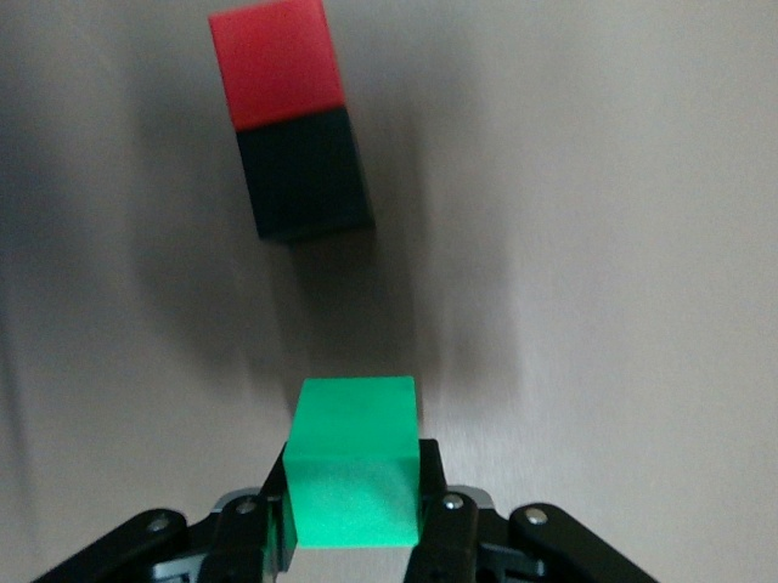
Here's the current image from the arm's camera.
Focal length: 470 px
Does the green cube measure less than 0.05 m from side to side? yes
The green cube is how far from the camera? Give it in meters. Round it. About 0.12 m from the camera.
